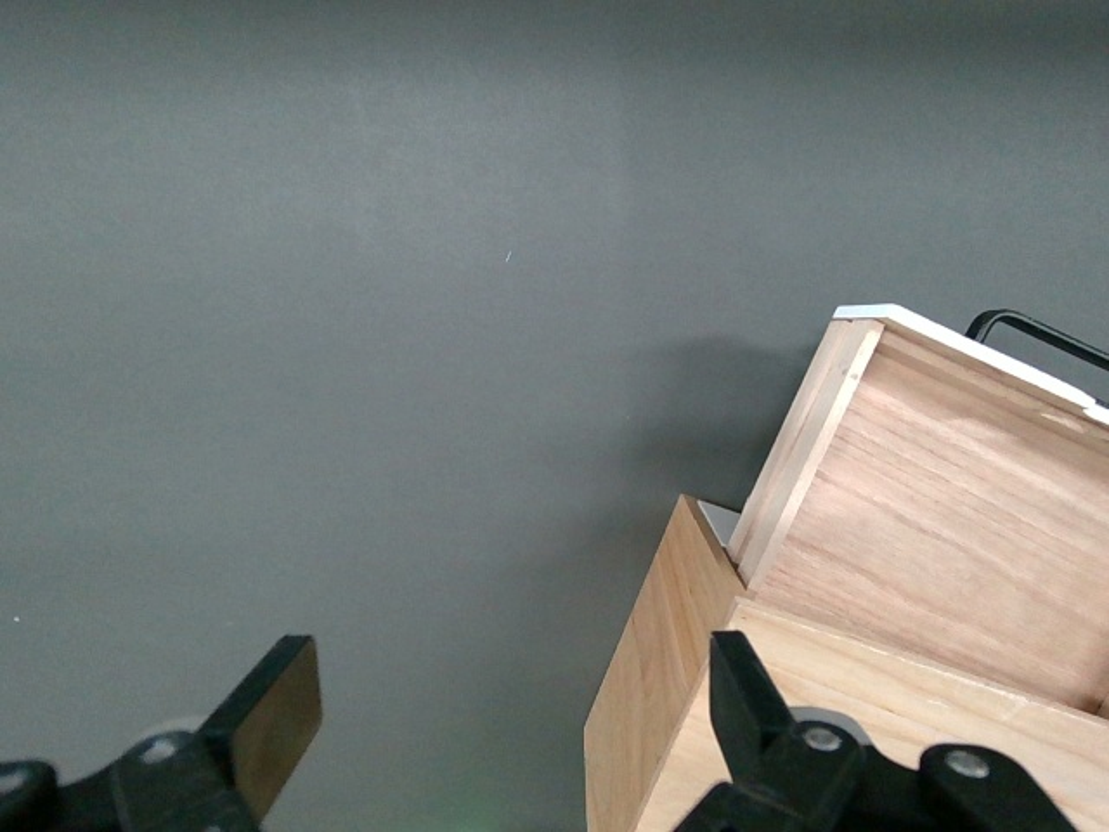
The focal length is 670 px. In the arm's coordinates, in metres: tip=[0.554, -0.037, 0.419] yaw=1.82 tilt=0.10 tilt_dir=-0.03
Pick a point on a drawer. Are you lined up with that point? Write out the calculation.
Drawer: at (936, 503)
Going straight down, the gripper lands at: (561, 402)
Offset right in the image ≈ 0.273 m
Offset up in the image ≈ -0.061 m
Image right, in the arm's axes = (cos(yaw), sin(yaw)) = (cos(1.82), sin(1.82)) = (-0.247, 0.969)
Image up, in the arm's axes = (-sin(yaw), cos(yaw)) = (-0.969, -0.247)
Move = offset right · image right + offset up · image up = 0.273 · (-0.247, 0.969) + (-0.061) · (-0.969, -0.247) = (-0.008, 0.280) m
New position = tip + move = (0.554, -0.037) + (-0.008, 0.280) = (0.546, 0.243) m
Length of the move = √((-0.008)² + 0.280²) = 0.280 m
Lined up (within 0.02 m)? 0.280 ≥ 0.02, so no
